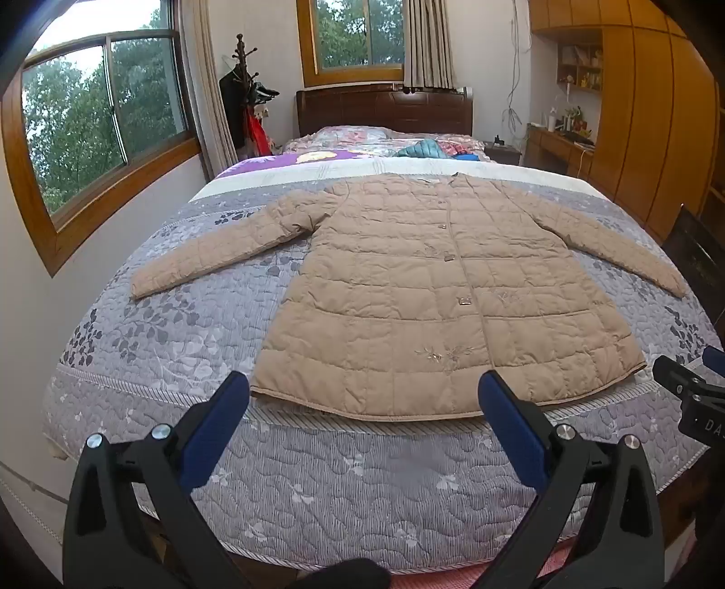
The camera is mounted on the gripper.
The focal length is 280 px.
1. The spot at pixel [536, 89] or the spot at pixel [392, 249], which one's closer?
the spot at pixel [392, 249]
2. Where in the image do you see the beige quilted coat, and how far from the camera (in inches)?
[422, 295], 12.6 inches
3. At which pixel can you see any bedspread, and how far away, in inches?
[317, 490], 7.4 inches
